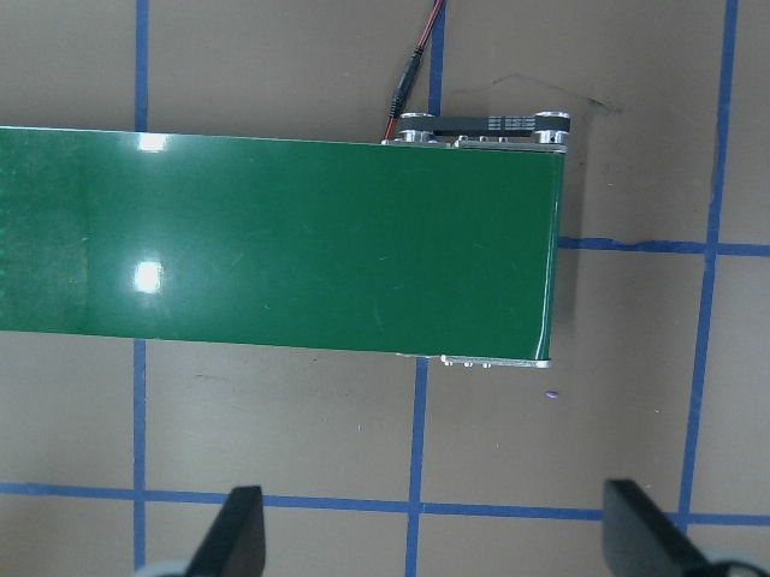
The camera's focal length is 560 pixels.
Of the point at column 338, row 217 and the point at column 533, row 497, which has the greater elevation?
point at column 338, row 217
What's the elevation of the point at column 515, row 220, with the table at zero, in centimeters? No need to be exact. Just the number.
7
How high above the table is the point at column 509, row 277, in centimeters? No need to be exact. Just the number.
7
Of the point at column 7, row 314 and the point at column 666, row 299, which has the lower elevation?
point at column 666, row 299
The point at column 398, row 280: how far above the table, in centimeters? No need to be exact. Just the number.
7
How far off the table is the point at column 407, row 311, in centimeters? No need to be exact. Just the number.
7
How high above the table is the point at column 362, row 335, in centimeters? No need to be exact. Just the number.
7
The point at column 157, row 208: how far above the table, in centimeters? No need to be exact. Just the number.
7
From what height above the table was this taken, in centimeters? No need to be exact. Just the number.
47
